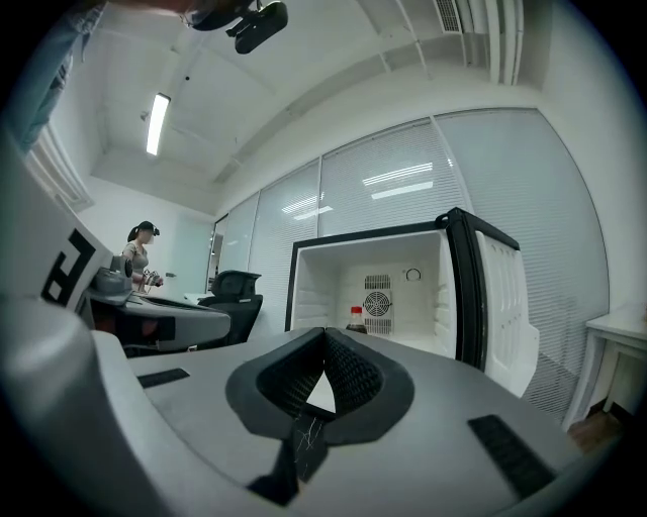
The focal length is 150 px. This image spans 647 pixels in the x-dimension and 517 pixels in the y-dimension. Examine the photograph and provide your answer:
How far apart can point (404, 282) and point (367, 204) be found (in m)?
0.760

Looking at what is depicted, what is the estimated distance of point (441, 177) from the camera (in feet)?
2.592

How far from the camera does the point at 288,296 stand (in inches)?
16.39

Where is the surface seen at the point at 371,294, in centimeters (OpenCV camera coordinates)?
(16.0, 14.6, 50.2)

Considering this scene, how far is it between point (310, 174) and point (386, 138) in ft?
2.660

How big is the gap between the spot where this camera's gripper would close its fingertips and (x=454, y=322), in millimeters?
275

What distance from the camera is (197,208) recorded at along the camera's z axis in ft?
9.485

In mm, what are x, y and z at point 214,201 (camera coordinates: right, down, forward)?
(-2756, -1264, 3246)

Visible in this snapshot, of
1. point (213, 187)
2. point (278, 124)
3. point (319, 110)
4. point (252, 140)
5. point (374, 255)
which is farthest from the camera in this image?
point (213, 187)

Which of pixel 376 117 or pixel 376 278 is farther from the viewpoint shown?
pixel 376 117

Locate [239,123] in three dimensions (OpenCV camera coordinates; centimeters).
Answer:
(-141.1, -211.1, 187.3)

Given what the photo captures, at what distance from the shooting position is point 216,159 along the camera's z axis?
2.509 metres

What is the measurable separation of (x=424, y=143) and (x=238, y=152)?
3158mm

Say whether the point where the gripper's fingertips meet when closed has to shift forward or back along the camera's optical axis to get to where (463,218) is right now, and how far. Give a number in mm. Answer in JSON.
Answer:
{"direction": "forward", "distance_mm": 114}

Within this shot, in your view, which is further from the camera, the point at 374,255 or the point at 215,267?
the point at 215,267

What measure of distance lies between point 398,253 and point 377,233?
0.377ft

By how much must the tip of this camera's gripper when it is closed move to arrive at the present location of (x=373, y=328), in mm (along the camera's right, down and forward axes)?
(170, 206, 364)

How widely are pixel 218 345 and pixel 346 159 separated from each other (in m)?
1.708

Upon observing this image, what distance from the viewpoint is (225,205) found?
9.191 ft

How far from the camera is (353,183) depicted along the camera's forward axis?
117.7cm

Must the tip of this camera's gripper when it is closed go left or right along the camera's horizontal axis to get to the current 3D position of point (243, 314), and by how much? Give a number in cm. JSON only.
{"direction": "left", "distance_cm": 50.6}

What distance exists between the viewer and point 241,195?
2.411 m

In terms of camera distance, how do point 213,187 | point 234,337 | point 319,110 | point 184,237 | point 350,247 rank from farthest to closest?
point 213,187 > point 184,237 > point 319,110 > point 234,337 > point 350,247

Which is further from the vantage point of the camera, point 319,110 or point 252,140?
point 252,140

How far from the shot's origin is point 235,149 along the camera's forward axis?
2374 millimetres

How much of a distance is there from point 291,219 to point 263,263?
60.1 centimetres

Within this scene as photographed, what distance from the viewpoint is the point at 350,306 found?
0.530m
